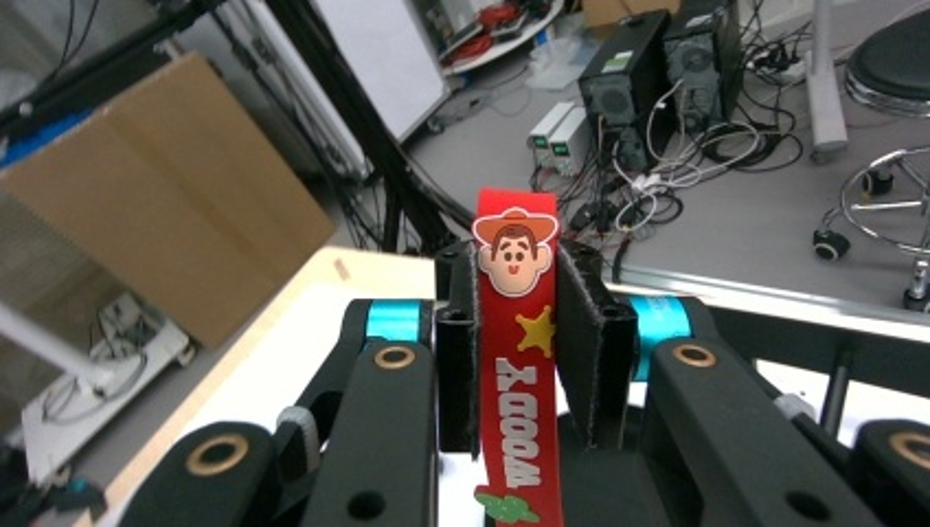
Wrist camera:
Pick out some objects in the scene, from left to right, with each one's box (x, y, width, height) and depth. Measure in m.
- brown cardboard box: [0, 55, 333, 292]; 1.684 m
- white board: [311, 0, 139, 141]; 2.227 m
- clear plastic bag: [526, 35, 71, 55]; 2.359 m
- black computer tower: [579, 9, 97, 162]; 1.338 m
- white power adapter: [632, 173, 30, 22]; 1.439 m
- white cable: [651, 105, 46, 68]; 1.500 m
- white cable: [656, 121, 105, 68]; 1.418 m
- black computer tower: [665, 0, 79, 132]; 1.349 m
- white power adapter: [776, 61, 29, 25]; 1.503 m
- black stool: [814, 11, 116, 301]; 0.742 m

